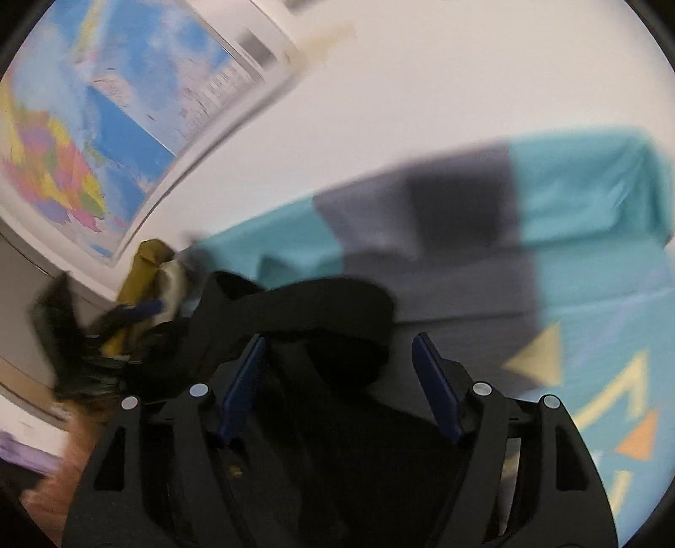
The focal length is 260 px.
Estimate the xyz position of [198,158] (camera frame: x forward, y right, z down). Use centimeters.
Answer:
(21.0, -13.6, -11.0)

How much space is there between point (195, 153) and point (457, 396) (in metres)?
0.269

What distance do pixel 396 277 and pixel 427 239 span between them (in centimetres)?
4.2

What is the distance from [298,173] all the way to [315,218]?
0.050m

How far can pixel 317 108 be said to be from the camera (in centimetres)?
15.3

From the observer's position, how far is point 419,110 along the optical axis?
0.139 metres

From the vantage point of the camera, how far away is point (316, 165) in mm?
201

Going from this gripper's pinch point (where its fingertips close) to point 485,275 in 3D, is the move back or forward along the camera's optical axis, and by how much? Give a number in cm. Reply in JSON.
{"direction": "forward", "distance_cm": 4.2}

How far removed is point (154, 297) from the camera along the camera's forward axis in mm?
351

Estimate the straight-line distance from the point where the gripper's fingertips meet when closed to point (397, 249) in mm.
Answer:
130

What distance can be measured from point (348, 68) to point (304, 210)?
0.147 metres

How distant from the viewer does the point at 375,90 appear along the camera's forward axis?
5.27 inches

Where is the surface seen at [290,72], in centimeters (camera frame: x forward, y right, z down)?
(12.9, -3.1, -12.9)

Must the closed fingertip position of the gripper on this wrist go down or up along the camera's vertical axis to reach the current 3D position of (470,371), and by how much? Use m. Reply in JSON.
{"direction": "down", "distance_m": 0.026}

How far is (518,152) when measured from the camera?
0.447ft

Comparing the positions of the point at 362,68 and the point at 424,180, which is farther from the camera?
the point at 424,180

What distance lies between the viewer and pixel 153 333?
0.660 ft

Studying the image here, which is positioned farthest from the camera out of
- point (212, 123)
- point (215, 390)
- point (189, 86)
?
point (212, 123)

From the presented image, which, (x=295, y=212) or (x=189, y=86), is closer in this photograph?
(x=189, y=86)

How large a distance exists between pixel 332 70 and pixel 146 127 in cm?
19.1

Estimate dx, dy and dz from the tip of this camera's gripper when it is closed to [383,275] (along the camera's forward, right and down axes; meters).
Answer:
(0.101, 0.039, -0.034)

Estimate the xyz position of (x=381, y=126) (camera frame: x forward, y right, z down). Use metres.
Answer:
(0.157, 0.029, -0.100)

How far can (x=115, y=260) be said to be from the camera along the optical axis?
1.816 feet

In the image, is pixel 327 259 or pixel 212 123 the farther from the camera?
pixel 327 259

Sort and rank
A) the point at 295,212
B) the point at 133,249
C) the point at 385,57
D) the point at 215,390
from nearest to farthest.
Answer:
1. the point at 215,390
2. the point at 385,57
3. the point at 295,212
4. the point at 133,249

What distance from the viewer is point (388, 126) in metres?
0.156

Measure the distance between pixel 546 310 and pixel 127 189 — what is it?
0.480 m
